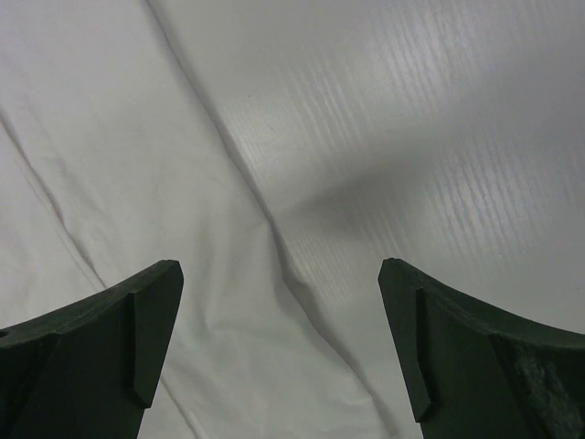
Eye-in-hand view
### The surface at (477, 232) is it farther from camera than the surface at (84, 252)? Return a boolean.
false

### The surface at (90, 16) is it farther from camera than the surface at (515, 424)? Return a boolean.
true

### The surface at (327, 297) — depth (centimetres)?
21.5

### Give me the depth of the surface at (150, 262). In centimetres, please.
23.6

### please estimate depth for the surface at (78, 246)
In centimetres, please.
24.5

